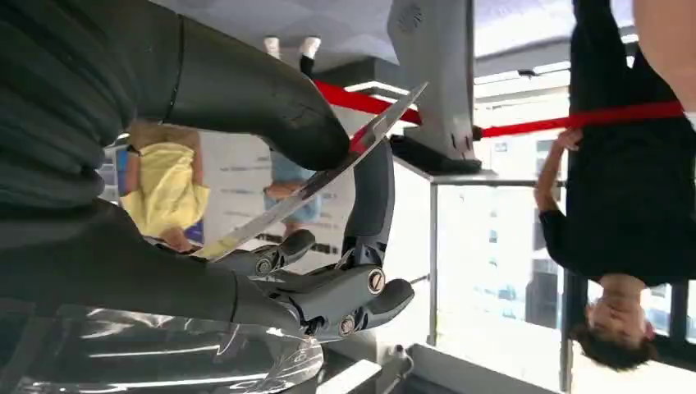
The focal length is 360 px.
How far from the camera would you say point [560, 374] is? About 3.18 meters.
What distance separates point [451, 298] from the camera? About 3.93 meters.
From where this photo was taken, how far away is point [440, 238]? About 3.98 meters.
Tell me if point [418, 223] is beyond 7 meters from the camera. No.
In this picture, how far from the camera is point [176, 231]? About 2.25 meters.
